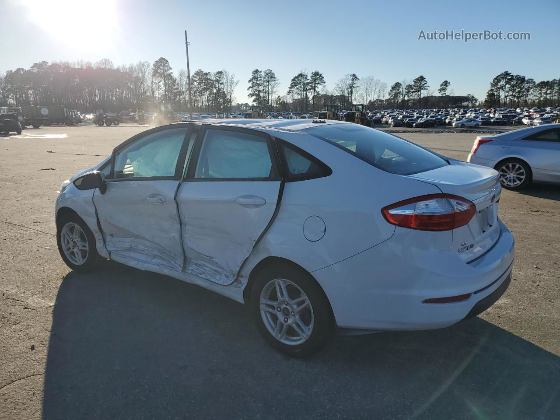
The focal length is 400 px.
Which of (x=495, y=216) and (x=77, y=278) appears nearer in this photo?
(x=495, y=216)

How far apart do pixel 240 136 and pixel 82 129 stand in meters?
46.1

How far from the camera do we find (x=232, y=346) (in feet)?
9.75

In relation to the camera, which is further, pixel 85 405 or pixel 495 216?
pixel 495 216

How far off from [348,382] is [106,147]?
19.9 meters

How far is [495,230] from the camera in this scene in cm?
286

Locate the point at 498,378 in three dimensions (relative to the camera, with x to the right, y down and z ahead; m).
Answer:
(1.40, 1.08, 2.56)

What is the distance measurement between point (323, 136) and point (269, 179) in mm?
533

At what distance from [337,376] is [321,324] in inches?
14.6

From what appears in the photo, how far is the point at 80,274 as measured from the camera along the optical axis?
14.2 feet

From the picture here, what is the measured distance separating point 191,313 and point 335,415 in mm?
1634

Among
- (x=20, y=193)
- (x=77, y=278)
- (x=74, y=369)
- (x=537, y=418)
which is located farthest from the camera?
(x=20, y=193)

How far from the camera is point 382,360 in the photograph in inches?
110

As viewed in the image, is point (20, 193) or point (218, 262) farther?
point (20, 193)

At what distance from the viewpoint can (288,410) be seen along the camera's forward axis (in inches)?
91.3

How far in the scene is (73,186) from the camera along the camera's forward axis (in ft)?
14.0

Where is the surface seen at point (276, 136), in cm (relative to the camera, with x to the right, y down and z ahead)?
(-2, -53, 291)

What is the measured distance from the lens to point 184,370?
2.70 m

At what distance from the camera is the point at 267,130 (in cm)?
300

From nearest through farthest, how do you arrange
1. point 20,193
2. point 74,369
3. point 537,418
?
point 537,418, point 74,369, point 20,193

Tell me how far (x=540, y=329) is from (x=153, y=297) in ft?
10.8

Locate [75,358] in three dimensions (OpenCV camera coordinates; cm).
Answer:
(-145, 105, 283)

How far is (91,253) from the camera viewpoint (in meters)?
4.19
